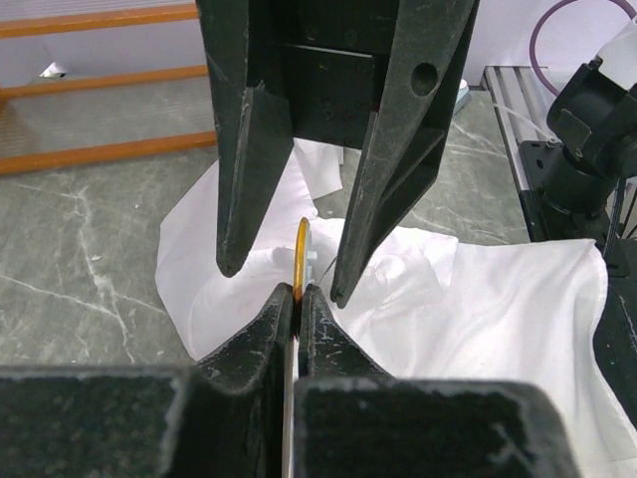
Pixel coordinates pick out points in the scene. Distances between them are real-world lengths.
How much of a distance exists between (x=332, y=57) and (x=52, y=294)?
15.29 inches

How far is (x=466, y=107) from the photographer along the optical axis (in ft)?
1.970

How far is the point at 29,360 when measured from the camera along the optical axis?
1.227 feet

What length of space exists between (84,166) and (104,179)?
0.137ft

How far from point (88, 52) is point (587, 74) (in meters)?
0.684

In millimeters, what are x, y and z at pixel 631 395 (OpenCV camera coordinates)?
(252, 126, 340)

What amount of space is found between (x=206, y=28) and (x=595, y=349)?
39.5cm

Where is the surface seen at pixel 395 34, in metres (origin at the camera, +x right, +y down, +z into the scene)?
(0.022, -0.059, 0.124)

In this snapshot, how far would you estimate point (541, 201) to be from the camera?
464mm

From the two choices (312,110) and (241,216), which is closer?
(241,216)

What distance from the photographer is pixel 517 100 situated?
60.8 cm

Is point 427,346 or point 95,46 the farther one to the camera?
point 95,46

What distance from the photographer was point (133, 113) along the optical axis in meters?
0.600

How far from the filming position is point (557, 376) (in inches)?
12.59

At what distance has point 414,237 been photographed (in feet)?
1.204

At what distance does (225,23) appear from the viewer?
13.8 cm

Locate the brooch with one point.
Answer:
(301,257)

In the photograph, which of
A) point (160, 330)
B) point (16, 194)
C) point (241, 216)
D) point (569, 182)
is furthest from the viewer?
point (16, 194)
